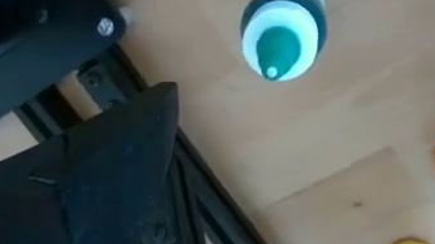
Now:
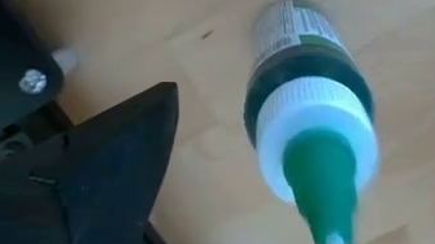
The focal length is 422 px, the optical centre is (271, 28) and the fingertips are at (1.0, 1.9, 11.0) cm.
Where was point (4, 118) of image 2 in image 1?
[83, 57]
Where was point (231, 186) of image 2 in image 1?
[253, 113]
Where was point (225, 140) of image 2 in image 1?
[246, 77]
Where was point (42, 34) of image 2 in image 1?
out of view
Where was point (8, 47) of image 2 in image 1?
[89, 2]
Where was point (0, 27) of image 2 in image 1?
out of view
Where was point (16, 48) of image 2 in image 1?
[94, 3]
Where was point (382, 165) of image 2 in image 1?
[366, 97]
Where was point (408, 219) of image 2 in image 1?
[391, 140]
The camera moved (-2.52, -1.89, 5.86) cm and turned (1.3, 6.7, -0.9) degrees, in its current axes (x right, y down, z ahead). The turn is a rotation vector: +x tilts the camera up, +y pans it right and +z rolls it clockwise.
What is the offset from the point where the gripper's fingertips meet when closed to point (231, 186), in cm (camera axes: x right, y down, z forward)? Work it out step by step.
Same point in image 1: (253, 113)
Lens distortion: small
Without the rotation = (253, 113) rotated by (-1.3, -6.7, 0.9) degrees = (201, 123)
Parallax in y = 123 - 186 = -63 px
Pixels from centre = 123 - 28 = 95 px
Depth = (focal length * move down - pixels from centre * move ahead) / parallax = (422 * (-1.89) - 95 * 5.86) / (-63) = (-797.58 - 556.7) / (-63) = -1354.28 / (-63) = 21.5 cm
Right of the camera = (x - centre x) * depth / focal length = (231 - 271) * 21.5 / 422 = -2.0 cm
Down from the camera = (y - centre y) * depth / focal length = (186 - 28) * 21.5 / 422 = 8.0 cm
Offset = (right, down, depth) - fingertips = (-2.0, 8.0, 21.5) - (1.0, 1.9, 11.0) = (-3.0, 6.1, 10.5) cm
Between the fingers? no
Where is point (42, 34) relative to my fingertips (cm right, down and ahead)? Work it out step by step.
Same point in image 1: out of view, so can't triangulate
Depth by eye ~ 18.5 cm
Right of the camera = (x - centre x) * depth / focal length = (42 - 271) * 18.5 / 422 = -10.0 cm
Down from the camera = (y - centre y) * depth / focal length = (34 - 28) * 18.5 / 422 = 0.3 cm
Offset = (right, down, depth) - fingertips = (-10.0, 0.3, 18.5) - (1.0, 1.9, 11.0) = (-11.0, -1.6, 7.5) cm
Between the fingers? no
